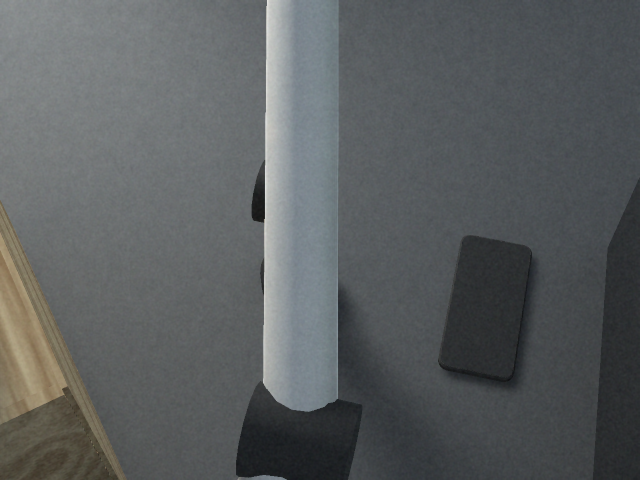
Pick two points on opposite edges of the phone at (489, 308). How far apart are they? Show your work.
Physical span ≈ 7.0 cm
Edge pixels: (449, 301), (522, 315)
Span in the image = sqrt((522 - 449)^2 + (315 - 301)^2) = 74 px
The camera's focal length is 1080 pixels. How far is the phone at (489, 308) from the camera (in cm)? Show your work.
Distance = focal length * physical span / span in the image = 1080 * 7.0 / 74 = 102.2 cm
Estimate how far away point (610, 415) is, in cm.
91.1
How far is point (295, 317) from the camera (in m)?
0.571
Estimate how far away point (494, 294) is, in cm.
102.8
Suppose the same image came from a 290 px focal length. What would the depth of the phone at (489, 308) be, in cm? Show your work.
Distance = focal length * physical span / span in the image = 290 * 7.0 / 74 = 27.4 cm
